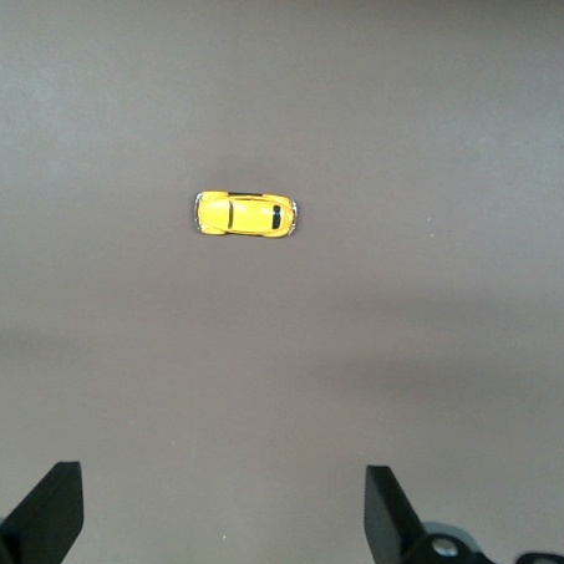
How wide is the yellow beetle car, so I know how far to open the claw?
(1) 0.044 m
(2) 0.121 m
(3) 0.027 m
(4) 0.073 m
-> 1
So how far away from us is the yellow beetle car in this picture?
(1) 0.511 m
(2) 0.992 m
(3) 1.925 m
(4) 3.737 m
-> 1
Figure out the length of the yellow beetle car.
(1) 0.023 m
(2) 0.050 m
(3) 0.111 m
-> 3
